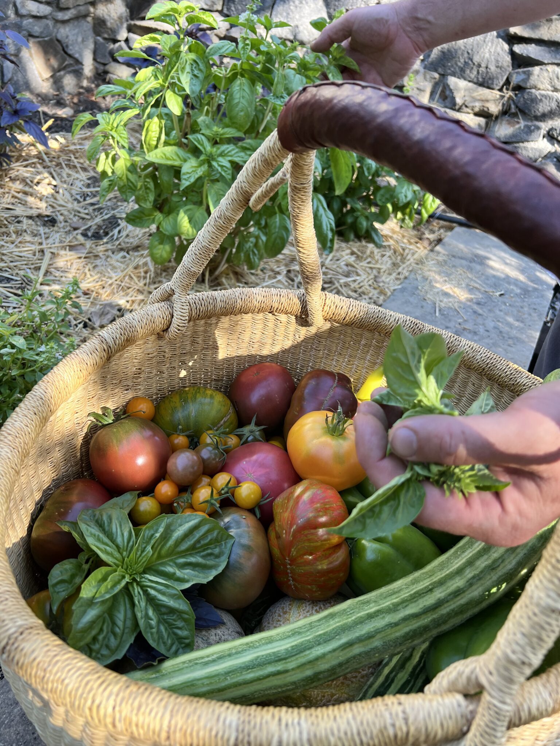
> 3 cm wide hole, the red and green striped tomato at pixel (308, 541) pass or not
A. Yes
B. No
B
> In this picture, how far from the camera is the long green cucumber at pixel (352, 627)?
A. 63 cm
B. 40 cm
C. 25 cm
A
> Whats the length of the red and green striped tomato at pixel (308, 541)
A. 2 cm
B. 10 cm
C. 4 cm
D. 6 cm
B
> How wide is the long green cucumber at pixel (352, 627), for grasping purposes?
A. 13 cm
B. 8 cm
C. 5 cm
C
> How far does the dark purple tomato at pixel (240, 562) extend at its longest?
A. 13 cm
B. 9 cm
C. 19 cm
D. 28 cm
B
